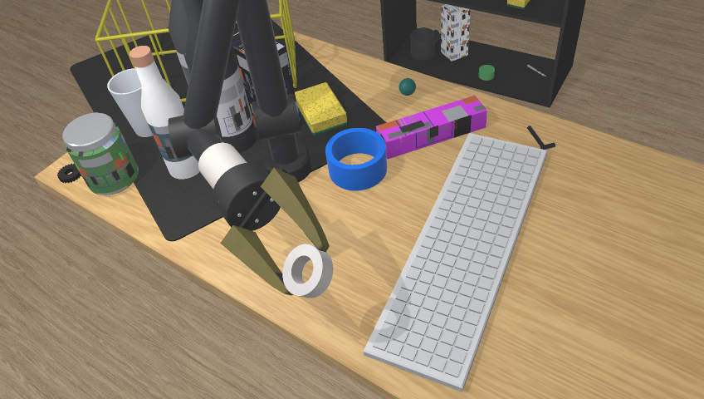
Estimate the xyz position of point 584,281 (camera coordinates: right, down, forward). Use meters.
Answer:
(0.313, 0.110, 0.832)

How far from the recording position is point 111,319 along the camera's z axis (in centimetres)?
165.6

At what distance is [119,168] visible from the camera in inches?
39.16

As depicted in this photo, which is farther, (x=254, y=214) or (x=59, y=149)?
(x=59, y=149)

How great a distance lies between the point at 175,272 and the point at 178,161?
815mm

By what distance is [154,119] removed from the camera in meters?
0.940

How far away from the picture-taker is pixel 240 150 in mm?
1062

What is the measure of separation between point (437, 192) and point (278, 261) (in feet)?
0.879

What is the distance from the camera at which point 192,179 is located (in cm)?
103.3

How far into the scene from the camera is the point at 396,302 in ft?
2.682

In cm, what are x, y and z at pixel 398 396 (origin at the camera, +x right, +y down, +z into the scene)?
(5.6, 23.8, 74.8)

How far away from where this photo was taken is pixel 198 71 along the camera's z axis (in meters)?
0.815

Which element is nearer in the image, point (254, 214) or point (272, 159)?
point (254, 214)

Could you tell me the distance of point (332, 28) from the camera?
251.3 centimetres

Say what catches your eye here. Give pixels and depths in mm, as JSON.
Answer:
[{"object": "box", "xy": [432, 126], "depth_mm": 1010}, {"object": "bottle", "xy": [159, 110], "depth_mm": 931}]

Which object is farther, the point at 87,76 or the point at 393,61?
the point at 393,61

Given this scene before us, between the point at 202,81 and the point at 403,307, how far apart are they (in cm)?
39.9

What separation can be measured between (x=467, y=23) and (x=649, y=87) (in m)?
0.651
